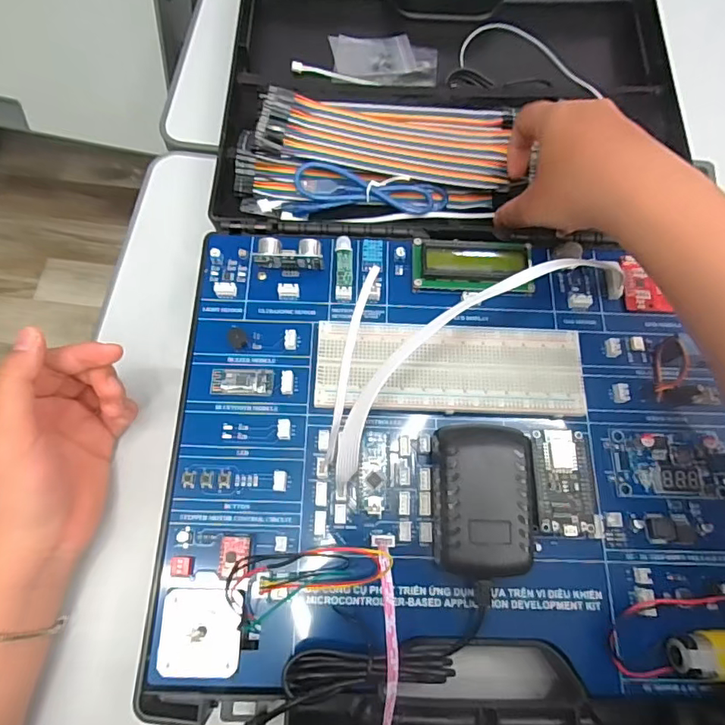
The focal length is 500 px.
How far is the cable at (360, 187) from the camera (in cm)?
38.2
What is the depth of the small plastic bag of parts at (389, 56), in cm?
44.1
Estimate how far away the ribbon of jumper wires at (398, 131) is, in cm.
38.9
